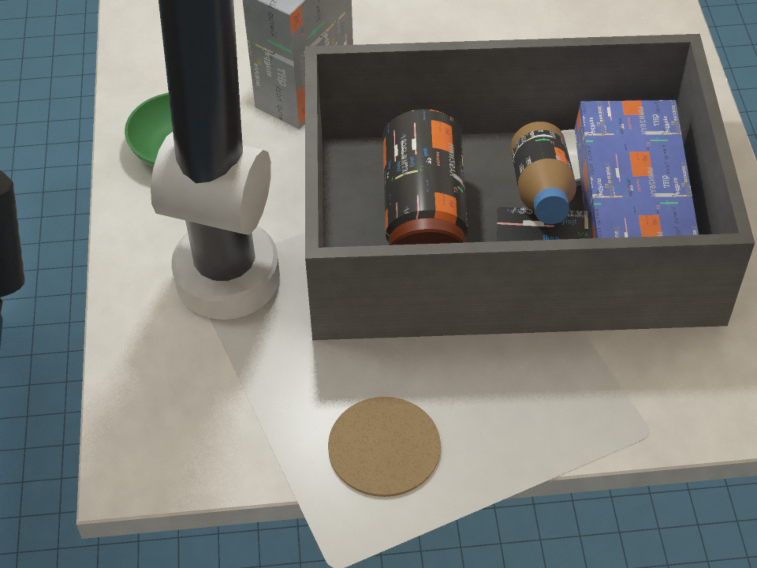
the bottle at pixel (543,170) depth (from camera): 1.2 m
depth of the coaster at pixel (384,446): 1.2 m
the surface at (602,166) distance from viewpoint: 1.2 m
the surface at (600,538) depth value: 1.8 m
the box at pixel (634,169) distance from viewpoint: 1.2 m
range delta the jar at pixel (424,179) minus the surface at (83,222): -1.0 m
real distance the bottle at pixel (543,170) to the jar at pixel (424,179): 0.1 m
